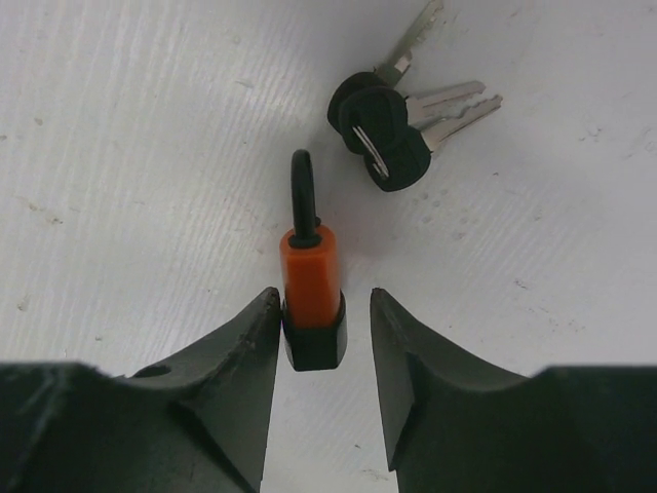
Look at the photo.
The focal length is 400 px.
How far forward must the end effector still travel before its fingertips come level with the thin key at (x=393, y=69) (centimeters)?
Answer: 5.8 cm
If I wanted my jaws lined up with the small orange padlock at (x=313, y=307), how far would I slide sideways (centimeters)?
Answer: 0.4 cm left
Is the thin key at (x=393, y=69) left or right of the robot hand?
Answer: Right
